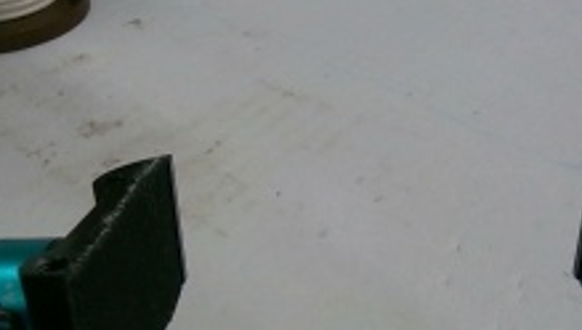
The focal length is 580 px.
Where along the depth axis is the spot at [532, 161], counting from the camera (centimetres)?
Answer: 27.2
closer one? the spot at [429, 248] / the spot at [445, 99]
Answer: spot at [429, 248]
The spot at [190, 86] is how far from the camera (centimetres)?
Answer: 33.2
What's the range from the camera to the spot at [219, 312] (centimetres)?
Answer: 21.1
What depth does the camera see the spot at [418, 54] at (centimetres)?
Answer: 35.4
